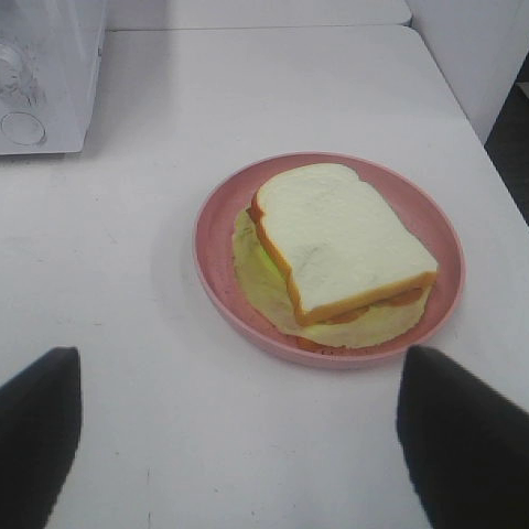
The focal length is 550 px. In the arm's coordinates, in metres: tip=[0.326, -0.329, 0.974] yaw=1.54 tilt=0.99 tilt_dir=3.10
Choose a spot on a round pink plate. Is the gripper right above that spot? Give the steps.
Round pink plate: at (211, 236)
Where the gripper would land: below the picture
Error right in the picture ≈ -0.014 m
Error up in the picture ≈ 0.221 m
Picture right, in the arm's axes = (cos(yaw), sin(yaw)) = (cos(1.54), sin(1.54)) = (0.031, 1.000)
Picture up, in the arm's axes = (-sin(yaw), cos(yaw)) = (-1.000, 0.031)
Move = error right * picture right + error up * picture up = -0.014 * (0.031, 1.000) + 0.221 * (-1.000, 0.031) = (-0.221, -0.007) m
Goal = tip + move = (0.326, -0.329) + (-0.221, -0.007) = (0.105, -0.336) m
Length of the move = sqrt((-0.221)^2 + (-0.007)^2) = 0.221 m
Lined up (within 0.02 m)? 0.221 >= 0.02, so no
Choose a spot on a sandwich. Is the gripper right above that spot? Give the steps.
Sandwich: at (336, 236)
Where the gripper would land: below the picture
Error right in the picture ≈ 0.080 m
Error up in the picture ≈ 0.199 m
Picture right, in the arm's axes = (cos(yaw), sin(yaw)) = (cos(1.54), sin(1.54)) = (0.031, 1.000)
Picture up, in the arm's axes = (-sin(yaw), cos(yaw)) = (-1.000, 0.031)
Move = error right * picture right + error up * picture up = 0.080 * (0.031, 1.000) + 0.199 * (-1.000, 0.031) = (-0.197, 0.086) m
Goal = tip + move = (0.326, -0.329) + (-0.197, 0.086) = (0.129, -0.243) m
Length of the move = sqrt((-0.197)^2 + 0.086^2) = 0.215 m
Lined up (within 0.02 m)? 0.215 >= 0.02, so no
